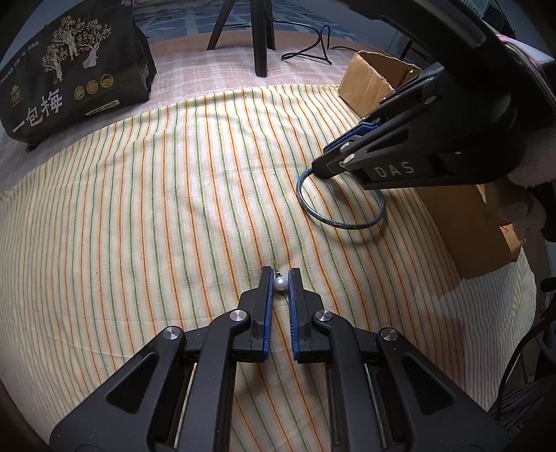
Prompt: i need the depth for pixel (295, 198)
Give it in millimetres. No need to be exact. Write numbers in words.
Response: one hundred fifty-one millimetres

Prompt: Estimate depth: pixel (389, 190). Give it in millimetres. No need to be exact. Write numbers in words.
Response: one hundred sixty-nine millimetres

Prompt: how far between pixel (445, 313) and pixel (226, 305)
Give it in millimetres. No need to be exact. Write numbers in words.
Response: one hundred seventy-seven millimetres

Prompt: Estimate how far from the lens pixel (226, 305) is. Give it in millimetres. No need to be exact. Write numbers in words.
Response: one hundred fourteen millimetres

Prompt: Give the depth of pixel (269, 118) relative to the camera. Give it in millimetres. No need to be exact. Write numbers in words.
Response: one hundred eighty-one millimetres

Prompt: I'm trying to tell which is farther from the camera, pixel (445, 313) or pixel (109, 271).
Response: pixel (445, 313)

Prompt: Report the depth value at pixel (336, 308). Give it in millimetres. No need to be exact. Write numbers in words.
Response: one hundred twenty-one millimetres

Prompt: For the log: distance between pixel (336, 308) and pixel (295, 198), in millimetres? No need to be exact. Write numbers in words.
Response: eighty millimetres

